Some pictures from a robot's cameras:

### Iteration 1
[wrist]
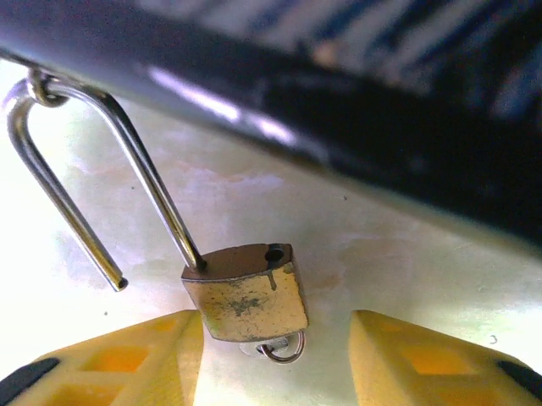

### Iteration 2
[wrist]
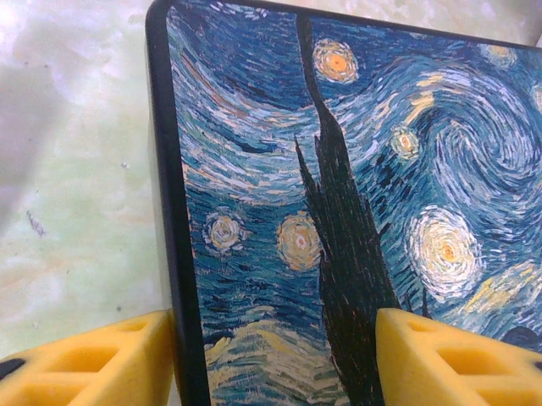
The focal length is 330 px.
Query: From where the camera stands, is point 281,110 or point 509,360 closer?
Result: point 509,360
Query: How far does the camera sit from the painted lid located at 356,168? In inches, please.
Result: 4.0
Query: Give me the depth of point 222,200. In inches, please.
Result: 3.4
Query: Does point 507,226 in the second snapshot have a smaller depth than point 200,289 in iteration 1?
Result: no
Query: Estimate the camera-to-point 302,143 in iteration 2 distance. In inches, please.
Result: 3.8
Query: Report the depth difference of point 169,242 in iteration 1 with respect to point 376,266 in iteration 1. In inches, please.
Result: 0.9
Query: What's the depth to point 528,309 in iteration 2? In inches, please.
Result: 4.3
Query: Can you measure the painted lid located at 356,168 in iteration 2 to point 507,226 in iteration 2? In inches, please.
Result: 2.4
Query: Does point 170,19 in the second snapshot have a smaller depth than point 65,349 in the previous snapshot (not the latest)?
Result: no
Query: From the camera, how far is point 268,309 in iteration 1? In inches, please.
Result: 3.4
